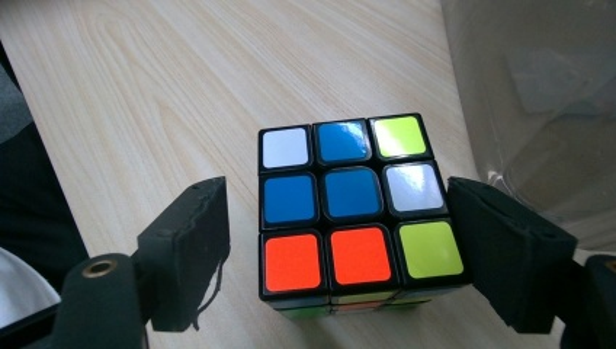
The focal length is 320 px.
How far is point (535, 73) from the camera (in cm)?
14.4
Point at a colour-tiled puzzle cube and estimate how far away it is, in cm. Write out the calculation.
Location: (361, 253)
Endpoints: (261, 224), (446, 206)
Span in the image = √((446 - 261)² + (224 - 206)²) = 186 px
Actual span ≈ 5.2 cm
Depth = focal length × actual span / span in the image = 320 × 5.2 / 186 = 8.9 cm
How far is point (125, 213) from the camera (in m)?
0.161
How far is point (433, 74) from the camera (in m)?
0.191
